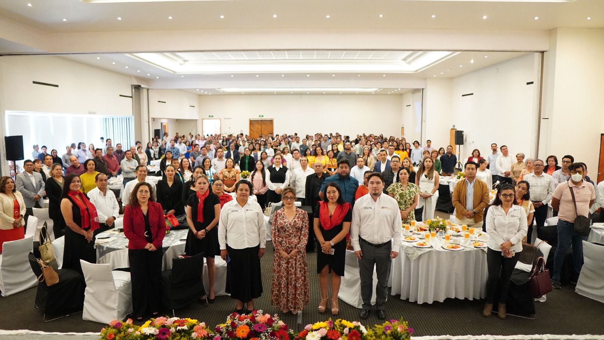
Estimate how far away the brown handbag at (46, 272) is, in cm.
409.0
